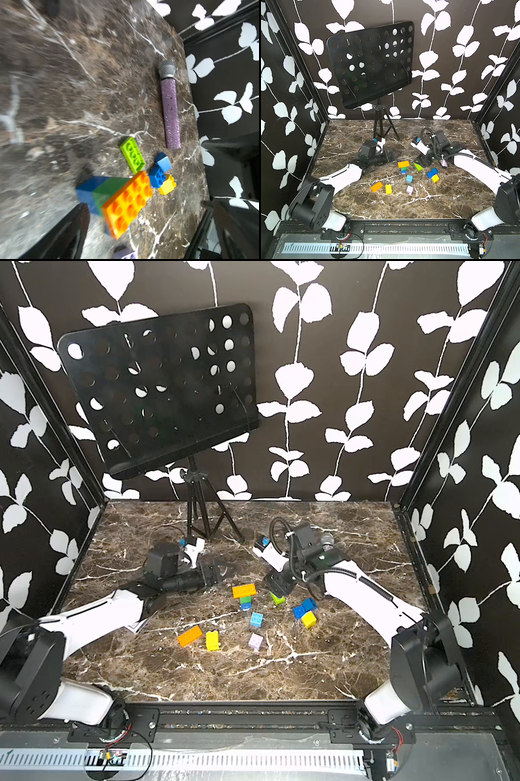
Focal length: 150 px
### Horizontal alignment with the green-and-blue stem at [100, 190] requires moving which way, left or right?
Left

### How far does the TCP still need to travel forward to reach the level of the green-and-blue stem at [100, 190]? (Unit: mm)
57 millimetres

